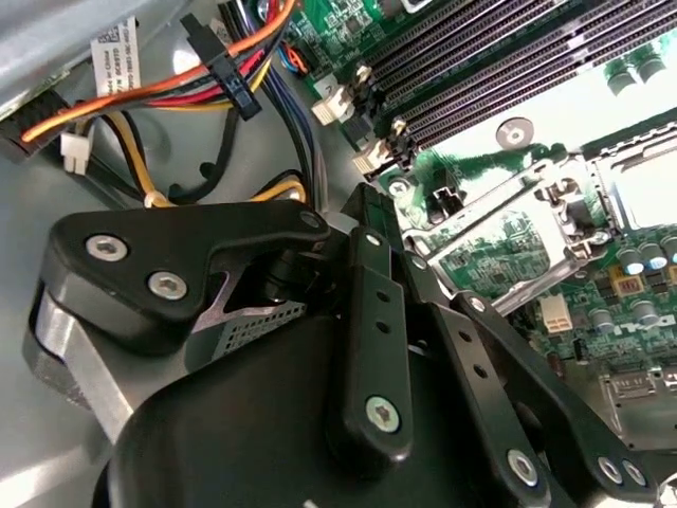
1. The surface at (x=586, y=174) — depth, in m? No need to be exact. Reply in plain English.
The z-distance from the camera to the surface at (x=586, y=174) is 0.14 meters.
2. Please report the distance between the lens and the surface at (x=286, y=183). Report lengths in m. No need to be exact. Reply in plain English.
The surface at (x=286, y=183) lies at roughly 0.13 meters from the camera.
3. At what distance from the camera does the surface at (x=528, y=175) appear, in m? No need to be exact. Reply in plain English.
The distance between the lens and the surface at (x=528, y=175) is 0.14 meters.
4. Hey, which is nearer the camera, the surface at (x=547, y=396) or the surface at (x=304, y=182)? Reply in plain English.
Measured from the camera, the closer of the surface at (x=547, y=396) and the surface at (x=304, y=182) is the surface at (x=547, y=396).
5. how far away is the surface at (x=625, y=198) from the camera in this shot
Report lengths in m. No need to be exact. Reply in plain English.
The camera is separated from the surface at (x=625, y=198) by 0.14 meters.
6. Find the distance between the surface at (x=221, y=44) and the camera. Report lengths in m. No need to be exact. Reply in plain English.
The surface at (x=221, y=44) has a depth from the camera of 0.09 meters.
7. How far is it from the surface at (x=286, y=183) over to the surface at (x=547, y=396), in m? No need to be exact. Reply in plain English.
The Euclidean distance from the surface at (x=286, y=183) to the surface at (x=547, y=396) measures 0.09 meters.
